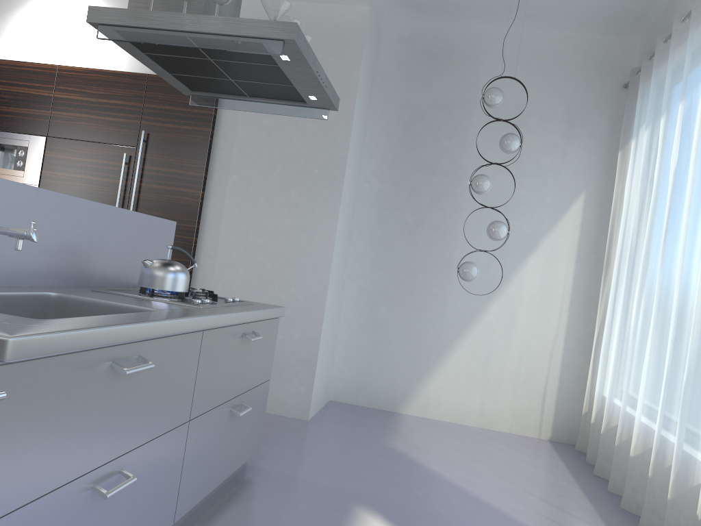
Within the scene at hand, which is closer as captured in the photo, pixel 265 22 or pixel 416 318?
pixel 265 22

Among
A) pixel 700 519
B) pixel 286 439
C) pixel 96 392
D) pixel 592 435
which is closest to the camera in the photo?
pixel 96 392

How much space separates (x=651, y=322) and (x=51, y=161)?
461cm

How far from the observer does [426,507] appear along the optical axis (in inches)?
125

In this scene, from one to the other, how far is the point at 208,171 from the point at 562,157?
2.99 m

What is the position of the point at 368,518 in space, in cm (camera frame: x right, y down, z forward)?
(9, 122, 291)

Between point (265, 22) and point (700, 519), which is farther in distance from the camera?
point (700, 519)

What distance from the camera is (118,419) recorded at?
1809 millimetres

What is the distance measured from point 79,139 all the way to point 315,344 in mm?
2553

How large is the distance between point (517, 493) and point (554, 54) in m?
3.68

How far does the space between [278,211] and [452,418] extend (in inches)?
92.1

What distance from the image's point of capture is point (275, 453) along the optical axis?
12.2 ft

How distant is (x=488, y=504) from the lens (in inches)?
132

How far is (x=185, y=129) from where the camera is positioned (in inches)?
189

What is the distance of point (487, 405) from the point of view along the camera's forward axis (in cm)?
524

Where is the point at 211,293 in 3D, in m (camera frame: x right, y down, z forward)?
(-0.67, 0.15, 2.93)

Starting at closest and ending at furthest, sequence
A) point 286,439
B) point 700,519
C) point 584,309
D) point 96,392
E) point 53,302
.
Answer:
point 96,392 → point 53,302 → point 700,519 → point 286,439 → point 584,309

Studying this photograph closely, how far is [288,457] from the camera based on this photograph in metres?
3.66

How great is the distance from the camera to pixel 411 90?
17.9ft

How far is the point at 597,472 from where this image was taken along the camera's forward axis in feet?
13.8

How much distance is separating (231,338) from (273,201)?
7.21ft

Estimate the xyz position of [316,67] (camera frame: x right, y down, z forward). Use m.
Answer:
(-0.16, -0.90, 2.79)

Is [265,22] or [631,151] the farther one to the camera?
[631,151]
